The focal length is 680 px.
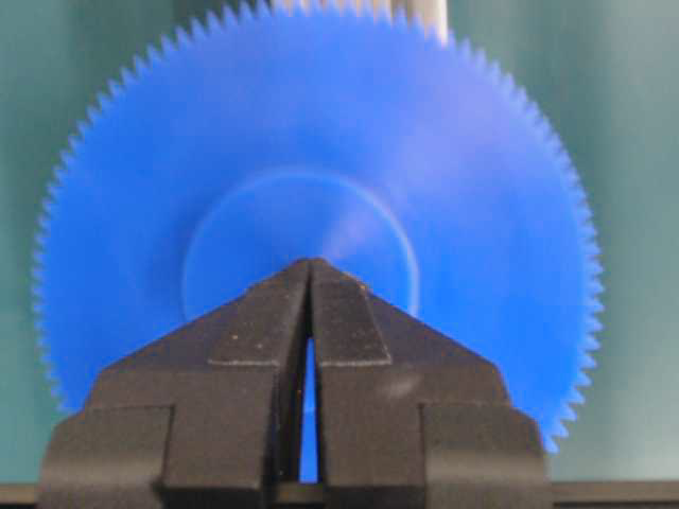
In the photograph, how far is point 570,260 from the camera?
0.168m

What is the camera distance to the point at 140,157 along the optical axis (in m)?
0.164

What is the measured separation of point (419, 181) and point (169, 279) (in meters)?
0.069

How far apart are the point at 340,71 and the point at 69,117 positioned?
0.127m

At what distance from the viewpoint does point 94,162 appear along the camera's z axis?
0.163m

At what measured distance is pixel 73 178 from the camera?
0.164 m

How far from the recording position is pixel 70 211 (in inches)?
6.47

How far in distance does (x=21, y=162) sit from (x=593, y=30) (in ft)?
0.683

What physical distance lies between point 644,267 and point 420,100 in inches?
4.62

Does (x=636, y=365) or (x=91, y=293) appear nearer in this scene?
(x=91, y=293)

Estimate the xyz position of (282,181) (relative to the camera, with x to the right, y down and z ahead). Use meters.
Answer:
(-0.011, -0.017, 0.170)

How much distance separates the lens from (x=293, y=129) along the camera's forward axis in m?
0.168

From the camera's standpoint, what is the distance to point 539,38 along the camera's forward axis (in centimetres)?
22.8

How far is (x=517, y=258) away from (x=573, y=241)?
0.047 feet

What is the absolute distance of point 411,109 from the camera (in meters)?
0.167

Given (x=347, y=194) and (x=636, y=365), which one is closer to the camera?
(x=347, y=194)

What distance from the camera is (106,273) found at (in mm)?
166

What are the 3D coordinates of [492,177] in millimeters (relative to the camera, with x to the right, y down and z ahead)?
(41, -18, 168)

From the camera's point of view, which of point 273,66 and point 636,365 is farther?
point 636,365

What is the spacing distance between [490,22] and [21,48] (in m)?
0.168

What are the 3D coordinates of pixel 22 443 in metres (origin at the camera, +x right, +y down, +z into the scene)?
(-0.119, 0.076, 0.262)
